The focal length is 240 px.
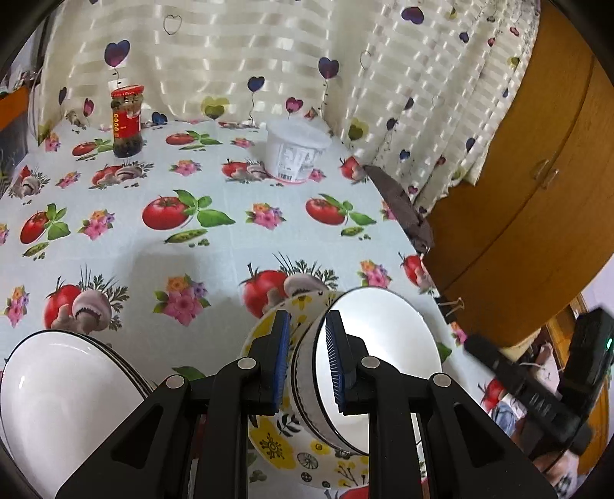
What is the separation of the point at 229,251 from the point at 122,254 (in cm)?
13.3

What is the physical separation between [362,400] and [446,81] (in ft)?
2.983

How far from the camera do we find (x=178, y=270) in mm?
229

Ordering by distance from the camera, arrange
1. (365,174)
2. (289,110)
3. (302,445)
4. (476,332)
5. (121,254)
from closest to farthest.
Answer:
(302,445) → (121,254) → (365,174) → (289,110) → (476,332)

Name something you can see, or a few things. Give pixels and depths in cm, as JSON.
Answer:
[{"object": "yellow flowered plate", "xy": [277, 438], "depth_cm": 13.5}, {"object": "table", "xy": [230, 246], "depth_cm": 27.4}, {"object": "white bowl", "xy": [396, 334], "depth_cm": 15.3}]

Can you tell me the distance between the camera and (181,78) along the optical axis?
0.358m

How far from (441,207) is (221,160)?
905 millimetres

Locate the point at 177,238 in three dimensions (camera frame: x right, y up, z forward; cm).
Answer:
(-15.4, 2.4, 25.3)

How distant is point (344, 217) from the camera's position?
38.7 centimetres

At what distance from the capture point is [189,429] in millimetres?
54

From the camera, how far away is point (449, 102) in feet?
1.851

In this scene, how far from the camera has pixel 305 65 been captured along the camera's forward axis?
0.444 meters

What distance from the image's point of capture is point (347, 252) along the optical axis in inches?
13.06

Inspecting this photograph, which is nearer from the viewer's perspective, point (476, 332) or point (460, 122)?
point (460, 122)

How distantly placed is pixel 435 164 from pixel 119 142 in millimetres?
984

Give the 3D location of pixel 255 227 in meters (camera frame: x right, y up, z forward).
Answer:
(-0.066, 0.041, 0.308)

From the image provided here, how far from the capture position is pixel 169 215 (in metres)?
0.271

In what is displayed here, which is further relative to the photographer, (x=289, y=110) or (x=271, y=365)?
(x=289, y=110)
